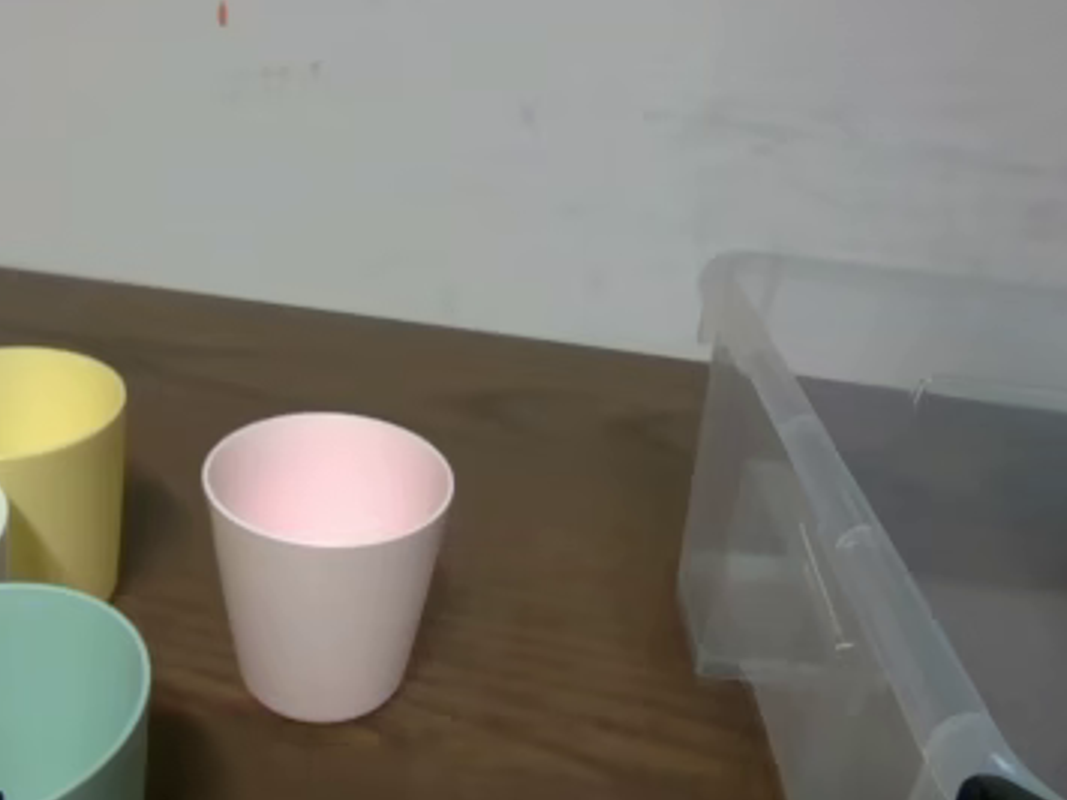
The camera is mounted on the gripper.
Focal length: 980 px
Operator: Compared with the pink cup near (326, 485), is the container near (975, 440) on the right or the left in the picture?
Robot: Right.
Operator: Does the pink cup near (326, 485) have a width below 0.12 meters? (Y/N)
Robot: Y.
